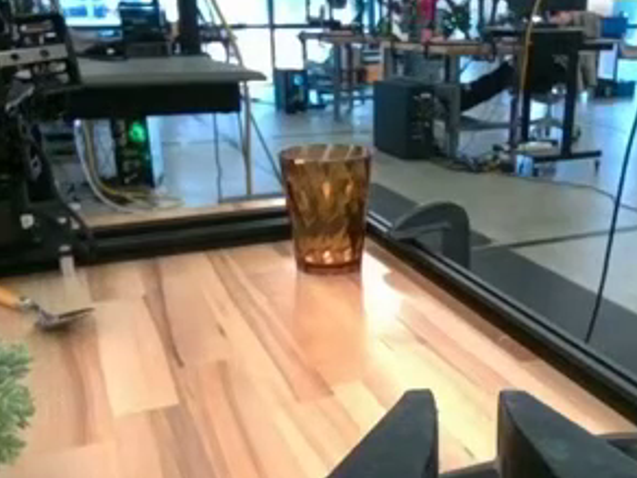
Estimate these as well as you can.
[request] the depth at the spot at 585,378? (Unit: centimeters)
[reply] Looks like 47.5 cm.
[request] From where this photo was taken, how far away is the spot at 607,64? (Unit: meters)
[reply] About 4.892 m.
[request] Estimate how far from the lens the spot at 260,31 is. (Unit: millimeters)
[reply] I'd estimate 5315 mm.
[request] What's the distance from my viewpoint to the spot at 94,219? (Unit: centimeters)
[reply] 83.1 cm or so.
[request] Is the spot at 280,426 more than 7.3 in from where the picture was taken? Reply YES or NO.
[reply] YES
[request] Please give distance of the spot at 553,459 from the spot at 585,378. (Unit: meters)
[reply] They're about 0.438 m apart.
